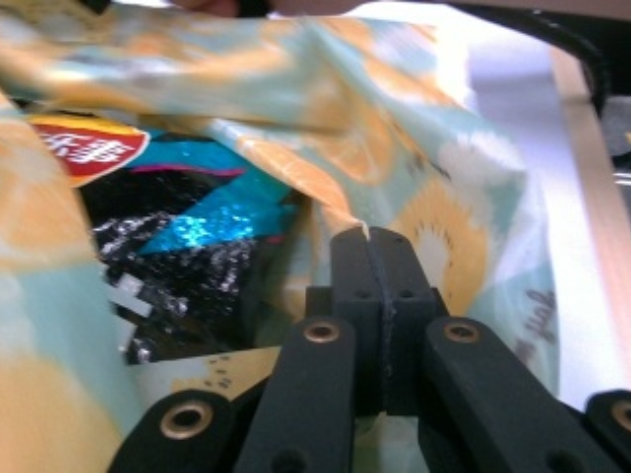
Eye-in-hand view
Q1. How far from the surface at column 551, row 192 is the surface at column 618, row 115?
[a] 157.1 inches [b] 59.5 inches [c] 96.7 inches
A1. b

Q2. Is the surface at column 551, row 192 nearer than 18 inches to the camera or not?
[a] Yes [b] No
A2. a

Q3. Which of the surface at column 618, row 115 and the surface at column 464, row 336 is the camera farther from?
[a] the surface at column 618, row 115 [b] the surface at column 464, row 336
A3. a

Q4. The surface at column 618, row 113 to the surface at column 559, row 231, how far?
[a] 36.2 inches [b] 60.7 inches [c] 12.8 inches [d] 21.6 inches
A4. b

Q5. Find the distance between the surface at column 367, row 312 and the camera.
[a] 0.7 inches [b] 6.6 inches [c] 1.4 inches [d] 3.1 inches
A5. d

